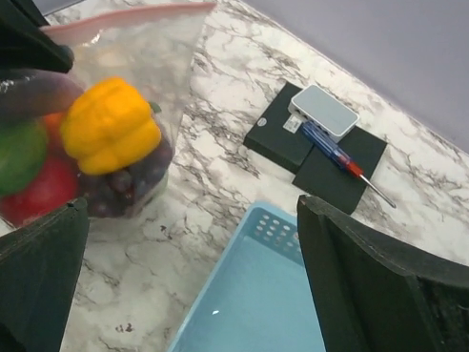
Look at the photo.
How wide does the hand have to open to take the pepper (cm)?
Best guess: 8.2 cm.
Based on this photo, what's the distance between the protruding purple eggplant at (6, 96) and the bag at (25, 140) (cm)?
roughly 4.3 cm
